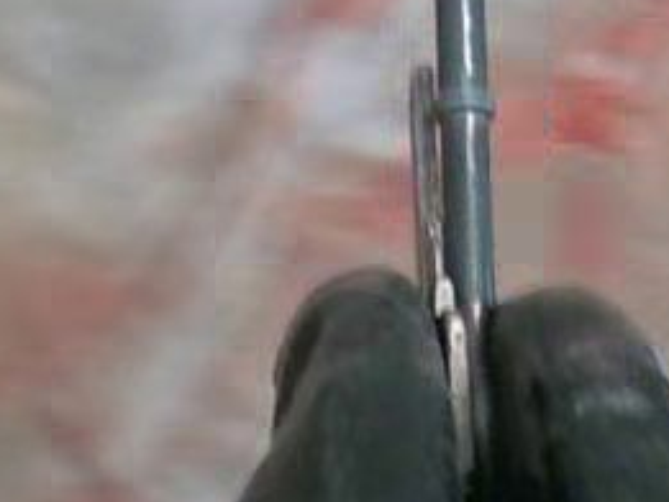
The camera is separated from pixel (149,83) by 270mm.
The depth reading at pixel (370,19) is 296mm.
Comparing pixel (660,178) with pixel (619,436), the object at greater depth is pixel (660,178).
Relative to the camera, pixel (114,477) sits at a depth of 350mm.
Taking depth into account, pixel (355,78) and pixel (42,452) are 151mm apart.
